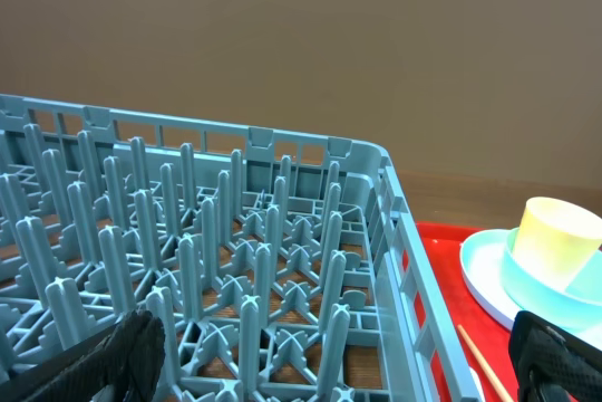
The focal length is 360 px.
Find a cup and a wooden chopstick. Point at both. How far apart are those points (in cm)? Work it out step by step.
Cup: at (563, 233), depth ~ 33.1 cm
Wooden chopstick: at (491, 374), depth ~ 29.0 cm
Gap across the image ~ 13.9 cm
Depth gap = 33.1 - 29.0 = 4.1 cm
Distance = sqrt(gap across the image**2 + depth gap**2) = sqrt(13.9**2 + 4.1**2) = 14.5 cm
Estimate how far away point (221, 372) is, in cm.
25.7
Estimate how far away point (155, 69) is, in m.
0.541
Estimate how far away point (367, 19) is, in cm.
52.0
